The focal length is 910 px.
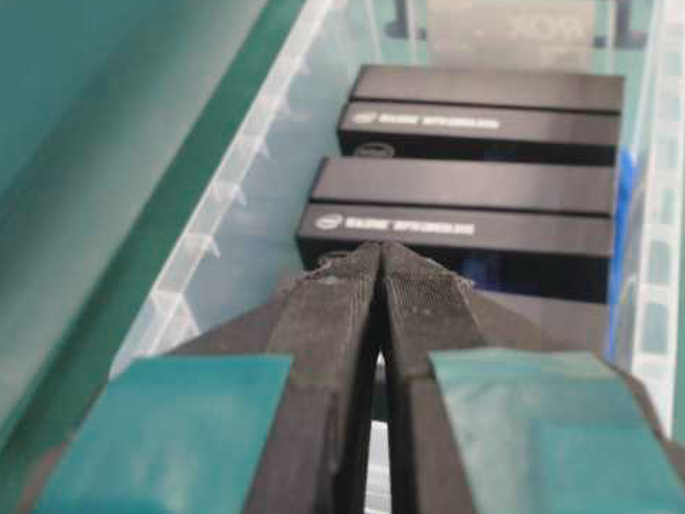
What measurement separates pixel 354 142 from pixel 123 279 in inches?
7.40

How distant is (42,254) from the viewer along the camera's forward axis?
1.730ft

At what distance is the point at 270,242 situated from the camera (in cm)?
41.8

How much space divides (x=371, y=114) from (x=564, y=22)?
4.71 inches

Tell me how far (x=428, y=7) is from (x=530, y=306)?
0.210 meters

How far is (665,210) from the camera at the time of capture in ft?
1.105

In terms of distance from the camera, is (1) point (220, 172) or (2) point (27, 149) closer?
(1) point (220, 172)

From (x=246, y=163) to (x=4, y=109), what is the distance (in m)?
0.181

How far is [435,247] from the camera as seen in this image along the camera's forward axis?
400mm

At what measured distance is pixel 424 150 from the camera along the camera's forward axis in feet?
1.501

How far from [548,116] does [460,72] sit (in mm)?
59

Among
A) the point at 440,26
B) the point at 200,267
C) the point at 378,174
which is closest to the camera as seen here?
the point at 200,267

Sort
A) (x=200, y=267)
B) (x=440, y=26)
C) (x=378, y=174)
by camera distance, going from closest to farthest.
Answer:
(x=200, y=267) → (x=378, y=174) → (x=440, y=26)

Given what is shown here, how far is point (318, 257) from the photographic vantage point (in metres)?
0.421

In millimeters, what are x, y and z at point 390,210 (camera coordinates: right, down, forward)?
(22, -21, 418)

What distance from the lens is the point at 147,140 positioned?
613 mm

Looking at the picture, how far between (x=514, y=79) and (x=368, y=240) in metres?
0.131

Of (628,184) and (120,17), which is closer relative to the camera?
(628,184)

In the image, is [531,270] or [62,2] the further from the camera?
[62,2]

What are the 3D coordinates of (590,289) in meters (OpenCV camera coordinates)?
(0.108, 0.014, 0.393)

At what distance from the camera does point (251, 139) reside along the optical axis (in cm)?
39.9

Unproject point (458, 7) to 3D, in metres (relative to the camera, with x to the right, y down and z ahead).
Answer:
(0.065, -0.138, 0.499)

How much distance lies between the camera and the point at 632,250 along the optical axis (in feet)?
1.185
